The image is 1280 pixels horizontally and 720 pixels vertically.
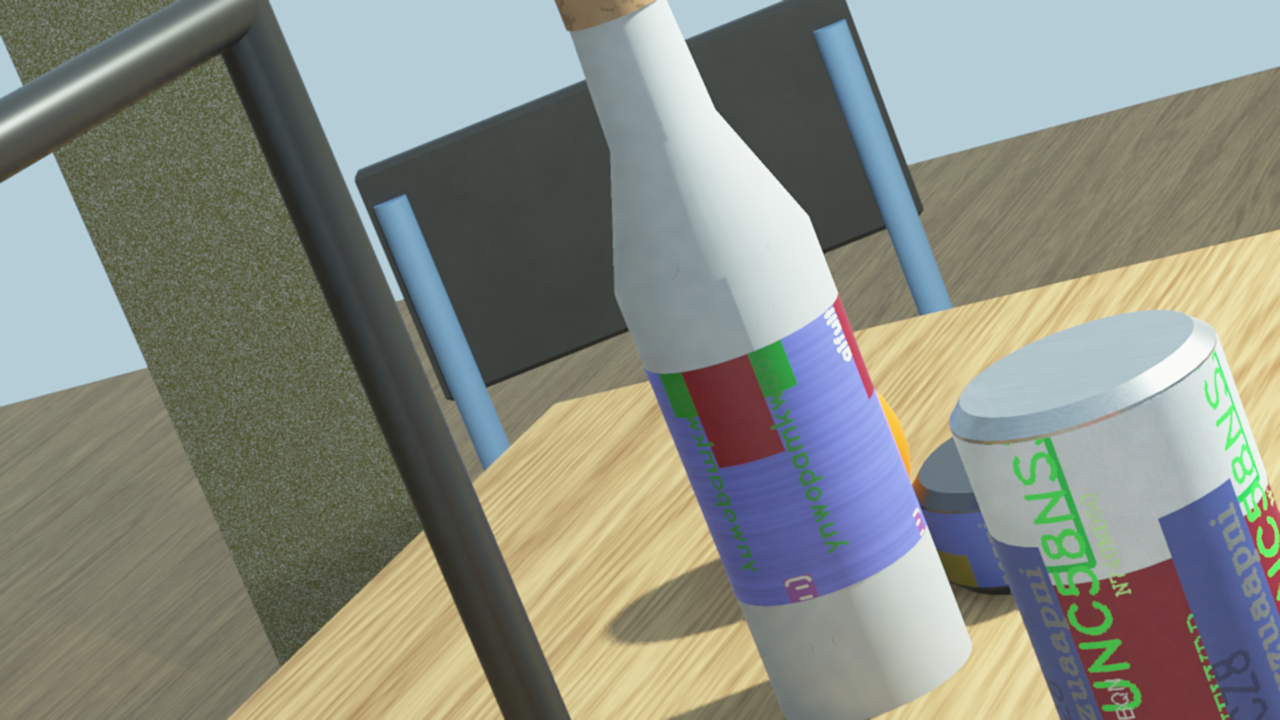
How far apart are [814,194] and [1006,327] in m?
1.37

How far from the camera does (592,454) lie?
129.3cm

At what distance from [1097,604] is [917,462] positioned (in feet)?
1.28

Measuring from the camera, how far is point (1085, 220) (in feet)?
16.17

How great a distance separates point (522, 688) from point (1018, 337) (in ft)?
1.38

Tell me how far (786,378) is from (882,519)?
0.172ft

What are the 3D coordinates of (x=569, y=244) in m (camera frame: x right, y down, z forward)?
(-0.057, -0.094, 2.602)

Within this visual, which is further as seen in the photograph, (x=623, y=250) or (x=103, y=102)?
(x=623, y=250)

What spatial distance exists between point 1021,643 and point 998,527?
19.2 cm

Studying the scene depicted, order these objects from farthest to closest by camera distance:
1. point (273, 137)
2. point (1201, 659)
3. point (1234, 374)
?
point (1234, 374) → point (273, 137) → point (1201, 659)

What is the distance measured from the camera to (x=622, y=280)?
2.992 feet

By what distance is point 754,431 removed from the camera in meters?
0.91

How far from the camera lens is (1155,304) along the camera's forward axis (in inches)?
47.14

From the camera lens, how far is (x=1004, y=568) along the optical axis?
0.76 meters

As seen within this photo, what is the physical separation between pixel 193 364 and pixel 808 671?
3091 millimetres

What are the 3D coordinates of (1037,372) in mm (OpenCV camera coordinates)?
(94, 3, 759)

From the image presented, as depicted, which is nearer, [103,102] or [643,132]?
[103,102]

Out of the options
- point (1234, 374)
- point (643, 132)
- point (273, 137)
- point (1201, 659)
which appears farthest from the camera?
point (1234, 374)

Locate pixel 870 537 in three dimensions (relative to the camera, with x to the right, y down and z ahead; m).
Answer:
(0.066, 0.051, 0.917)

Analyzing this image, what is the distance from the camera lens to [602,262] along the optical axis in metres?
2.61

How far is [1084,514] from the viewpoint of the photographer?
0.73 meters

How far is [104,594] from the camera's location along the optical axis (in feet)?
16.54

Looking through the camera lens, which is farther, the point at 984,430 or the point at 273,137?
the point at 273,137
